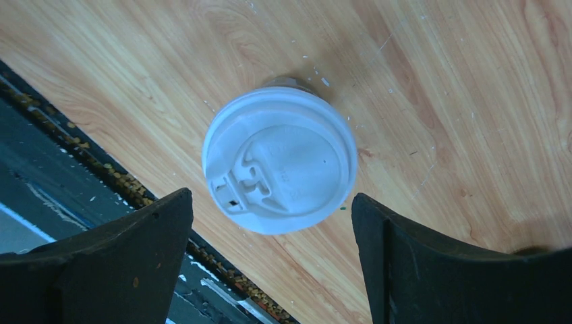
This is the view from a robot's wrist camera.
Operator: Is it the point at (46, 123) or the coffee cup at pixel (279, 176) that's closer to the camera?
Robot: coffee cup at pixel (279, 176)
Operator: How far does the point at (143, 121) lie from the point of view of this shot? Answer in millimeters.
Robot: 266
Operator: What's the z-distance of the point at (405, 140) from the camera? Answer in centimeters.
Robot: 25.9
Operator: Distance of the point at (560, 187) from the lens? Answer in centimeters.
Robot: 27.2
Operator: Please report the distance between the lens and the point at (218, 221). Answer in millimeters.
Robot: 320
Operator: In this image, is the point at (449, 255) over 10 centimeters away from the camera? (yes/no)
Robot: no
